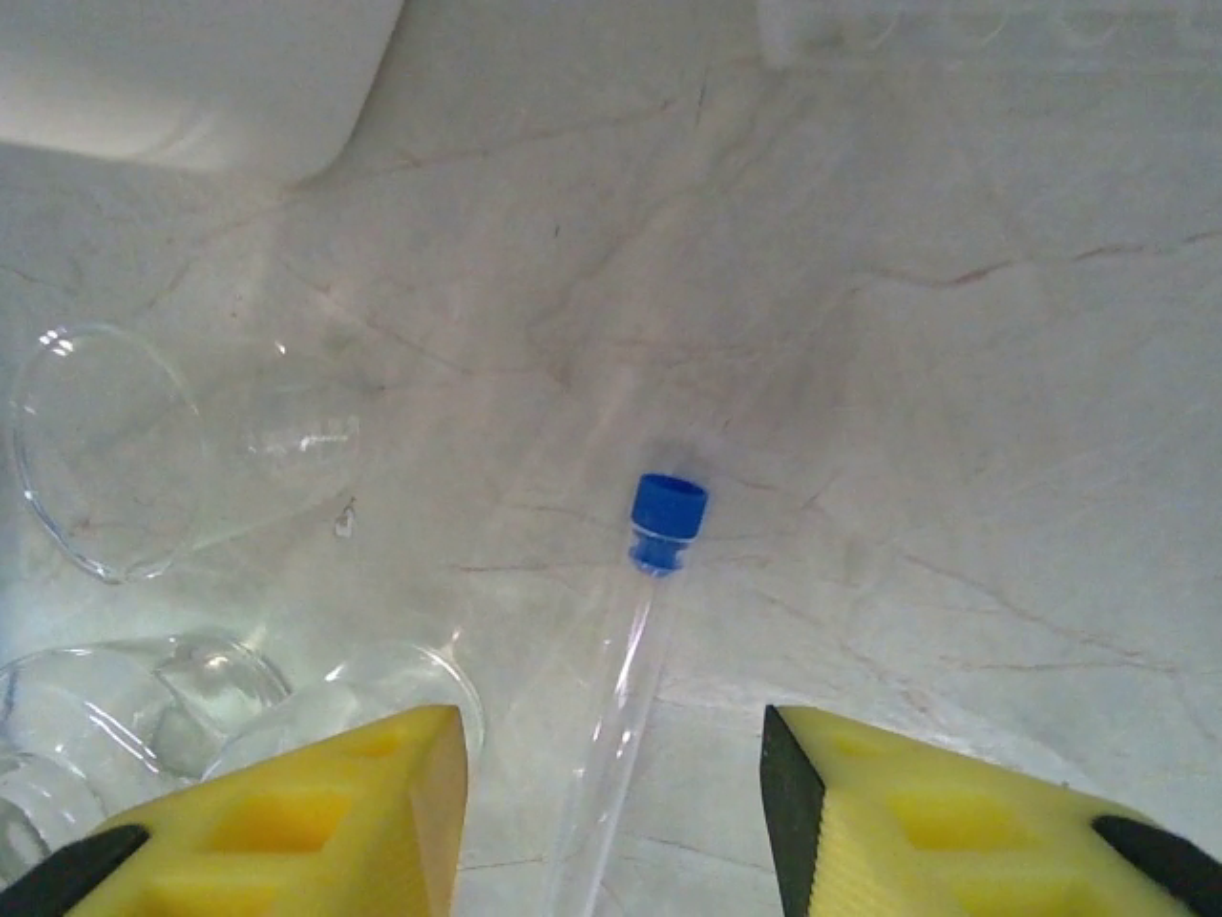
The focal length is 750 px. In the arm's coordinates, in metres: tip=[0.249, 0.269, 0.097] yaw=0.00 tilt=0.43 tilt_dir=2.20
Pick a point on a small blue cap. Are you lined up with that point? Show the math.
Small blue cap: pixel (669, 507)
Going straight down, the gripper lands at: (707, 573)
Offset right in the picture: about -0.007 m
Offset up in the picture: about 0.017 m
Picture right, in the arm's axes = (cos(yaw), sin(yaw)) = (cos(0.00), sin(0.00)) = (1.000, 0.000)
Picture up, in the arm's axes = (-sin(yaw), cos(yaw)) = (0.000, 1.000)
Move = offset right * picture right + offset up * picture up = -0.007 * (1.000, 0.000) + 0.017 * (0.000, 1.000) = (-0.007, 0.017) m
New position = tip + move = (0.249, 0.269) + (-0.007, 0.017) = (0.242, 0.286) m
Length of the move = sqrt((-0.007)^2 + 0.017^2) = 0.018 m
Lined up (within 0.02 m)? 0.018 < 0.02, so yes
